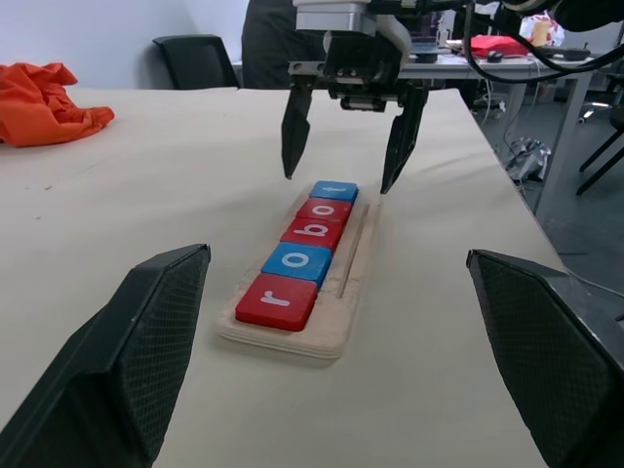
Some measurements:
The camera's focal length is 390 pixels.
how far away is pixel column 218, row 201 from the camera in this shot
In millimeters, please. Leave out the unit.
289

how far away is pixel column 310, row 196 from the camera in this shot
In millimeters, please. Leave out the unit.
273

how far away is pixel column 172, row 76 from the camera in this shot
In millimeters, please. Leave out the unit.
1198

